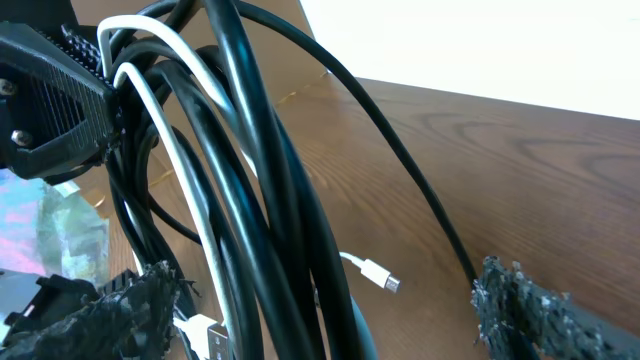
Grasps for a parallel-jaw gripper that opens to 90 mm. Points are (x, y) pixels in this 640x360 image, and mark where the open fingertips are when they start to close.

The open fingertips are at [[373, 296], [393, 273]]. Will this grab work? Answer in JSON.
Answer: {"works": true}

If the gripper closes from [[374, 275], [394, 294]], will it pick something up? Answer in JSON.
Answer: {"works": false, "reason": "too_narrow"}

